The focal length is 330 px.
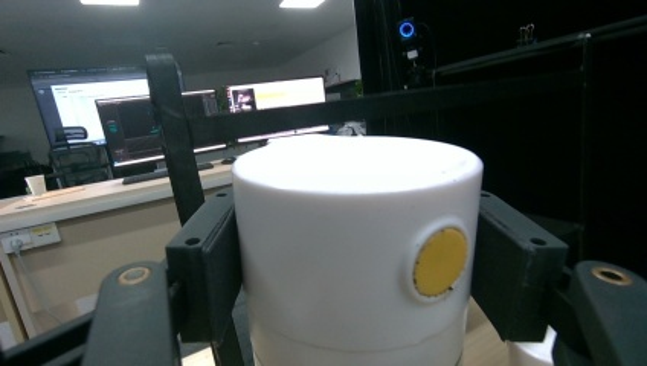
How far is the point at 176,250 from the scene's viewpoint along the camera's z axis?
0.07m

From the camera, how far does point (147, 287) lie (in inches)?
2.44

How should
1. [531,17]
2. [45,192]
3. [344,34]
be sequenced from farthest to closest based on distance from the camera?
[344,34] → [45,192] → [531,17]

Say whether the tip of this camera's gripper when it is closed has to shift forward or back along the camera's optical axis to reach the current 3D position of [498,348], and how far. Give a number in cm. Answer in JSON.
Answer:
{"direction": "forward", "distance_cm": 23.8}

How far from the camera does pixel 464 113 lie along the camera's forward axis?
1.12 m

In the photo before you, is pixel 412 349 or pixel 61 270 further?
pixel 61 270

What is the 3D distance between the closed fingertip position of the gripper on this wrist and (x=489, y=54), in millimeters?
1119

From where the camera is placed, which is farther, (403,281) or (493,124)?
(493,124)

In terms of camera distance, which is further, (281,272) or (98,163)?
(98,163)

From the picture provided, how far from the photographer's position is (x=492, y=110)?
3.389ft

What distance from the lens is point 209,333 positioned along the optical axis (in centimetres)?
7.3

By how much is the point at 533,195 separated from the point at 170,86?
40.95 inches

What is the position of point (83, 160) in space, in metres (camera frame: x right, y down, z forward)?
(-2.355, -0.226, 3.228)

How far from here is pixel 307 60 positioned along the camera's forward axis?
20.166 ft

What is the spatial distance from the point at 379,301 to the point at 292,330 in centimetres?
2.1

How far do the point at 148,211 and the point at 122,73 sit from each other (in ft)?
9.99

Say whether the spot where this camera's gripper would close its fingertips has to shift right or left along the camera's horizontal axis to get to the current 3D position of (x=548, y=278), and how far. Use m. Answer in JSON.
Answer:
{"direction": "right", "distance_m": 0.038}

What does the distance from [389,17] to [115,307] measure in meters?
1.34

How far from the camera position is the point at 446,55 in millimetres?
1145

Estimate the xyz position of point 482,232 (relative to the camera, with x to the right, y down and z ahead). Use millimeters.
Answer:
(40, 12, 82)

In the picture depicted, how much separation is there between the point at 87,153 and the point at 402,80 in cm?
328.8

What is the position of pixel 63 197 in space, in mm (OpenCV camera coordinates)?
(-1018, 53, 1288)

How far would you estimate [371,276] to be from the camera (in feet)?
0.21

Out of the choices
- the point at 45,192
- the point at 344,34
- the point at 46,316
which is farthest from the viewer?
the point at 344,34

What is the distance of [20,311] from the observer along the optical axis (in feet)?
3.72

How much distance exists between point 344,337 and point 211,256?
3.2 centimetres

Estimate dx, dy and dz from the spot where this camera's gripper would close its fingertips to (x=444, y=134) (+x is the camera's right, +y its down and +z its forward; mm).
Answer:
(436, -187, 1100)
